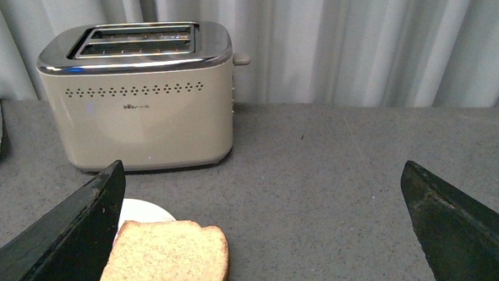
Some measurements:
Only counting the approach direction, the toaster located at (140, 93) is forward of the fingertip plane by 11.4 in.
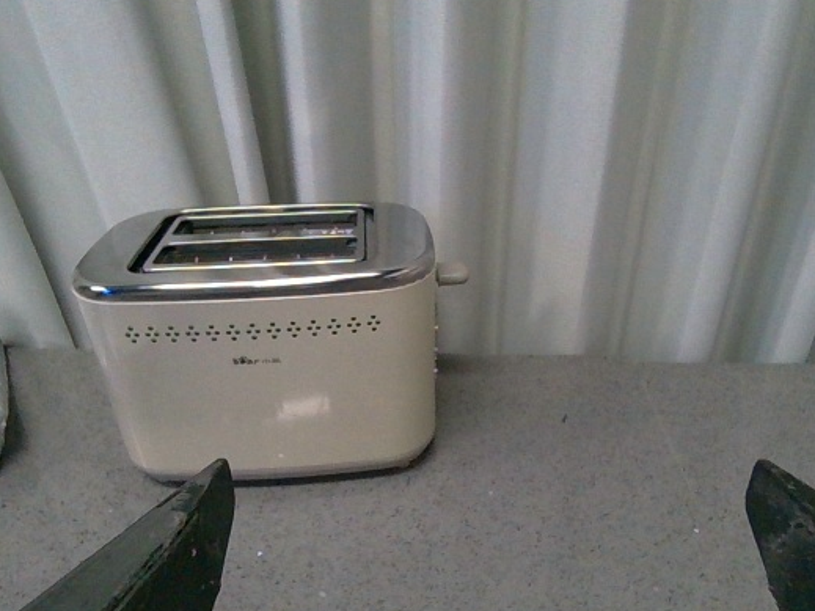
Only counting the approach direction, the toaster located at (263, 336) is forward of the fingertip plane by 11.4 in.
